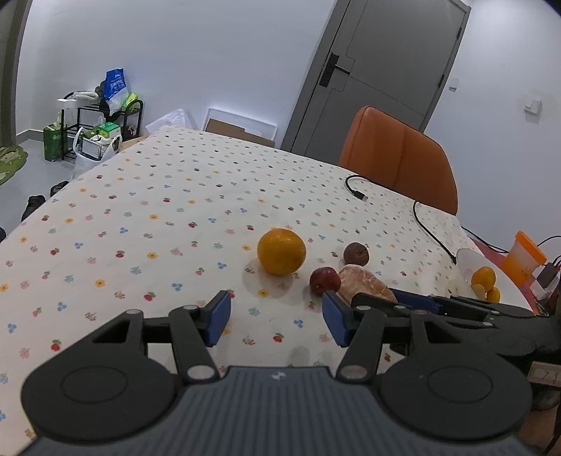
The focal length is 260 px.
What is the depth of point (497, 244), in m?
0.834
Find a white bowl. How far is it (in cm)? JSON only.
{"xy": [470, 260], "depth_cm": 31.3}
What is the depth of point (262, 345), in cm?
15.5
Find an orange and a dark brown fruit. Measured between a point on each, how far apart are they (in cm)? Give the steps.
Orange: pixel (281, 250), depth ≈ 19.6 cm
Dark brown fruit: pixel (324, 279), depth ≈ 19.9 cm
Gap in the image plane ≈ 4.0 cm
Depth gap = 19.9 − 19.6 = 0.3 cm
Distance = √(gap in the image plane² + depth gap²) = √(4.0² + 0.3²) = 4.0 cm
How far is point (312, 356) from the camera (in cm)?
15.9
